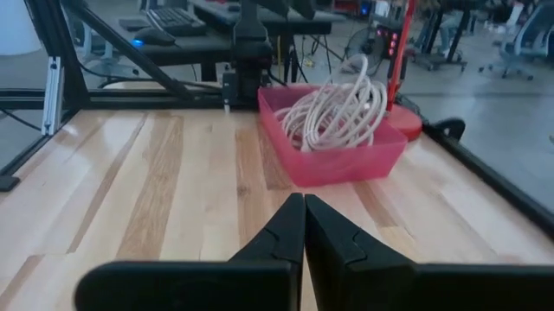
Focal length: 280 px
From where the picture was taken, point column 483, row 194 is about 41.9cm away.
The range from the camera to point column 477, row 110 is 309.1cm.
Seen from the camera, point column 512, row 75 lies at a depth of 430.9cm.
